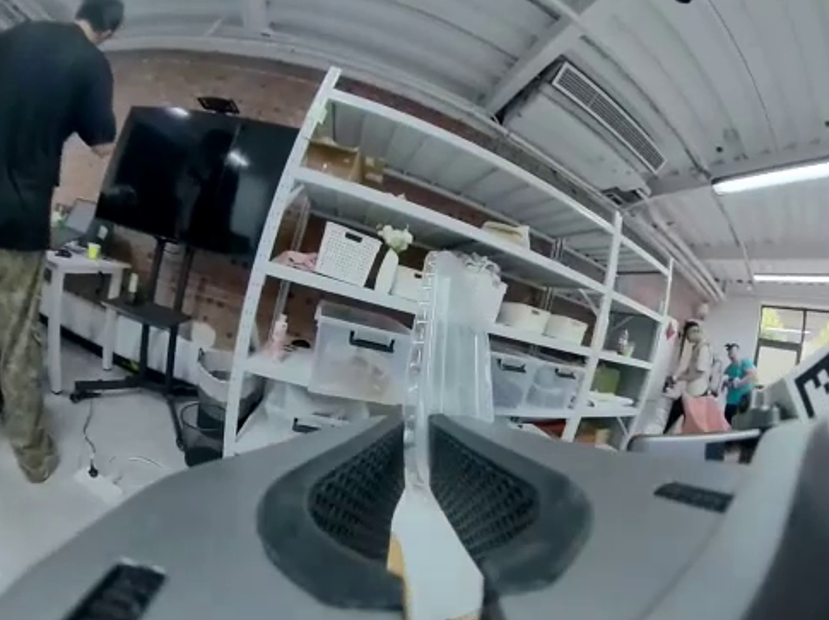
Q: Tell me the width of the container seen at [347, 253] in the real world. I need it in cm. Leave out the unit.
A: 22.4
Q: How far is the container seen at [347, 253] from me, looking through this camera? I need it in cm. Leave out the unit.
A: 106.5
